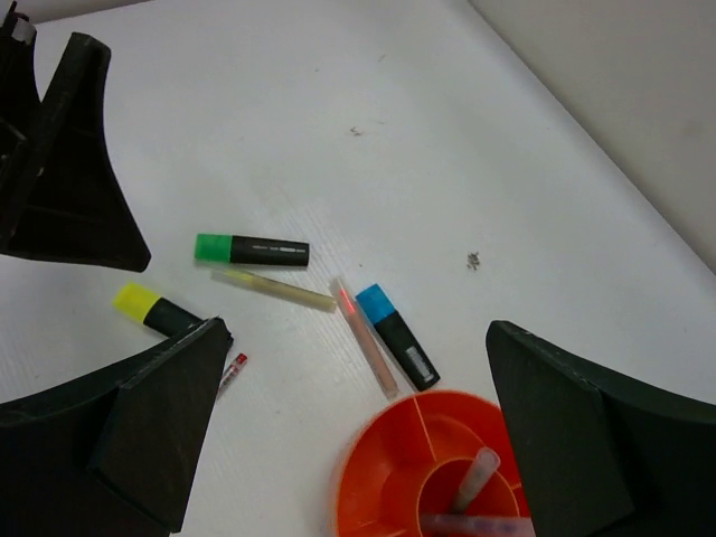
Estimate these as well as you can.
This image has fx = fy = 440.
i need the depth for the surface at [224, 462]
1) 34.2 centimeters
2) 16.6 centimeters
1
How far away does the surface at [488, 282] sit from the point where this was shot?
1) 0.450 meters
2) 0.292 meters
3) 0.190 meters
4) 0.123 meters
1
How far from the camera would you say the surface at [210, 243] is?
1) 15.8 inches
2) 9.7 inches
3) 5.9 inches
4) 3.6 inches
1
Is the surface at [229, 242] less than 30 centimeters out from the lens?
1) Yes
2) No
2
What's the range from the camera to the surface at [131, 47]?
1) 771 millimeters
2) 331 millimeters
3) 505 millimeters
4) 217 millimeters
3
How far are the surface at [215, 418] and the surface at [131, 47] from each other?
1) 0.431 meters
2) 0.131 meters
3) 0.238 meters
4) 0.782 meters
1
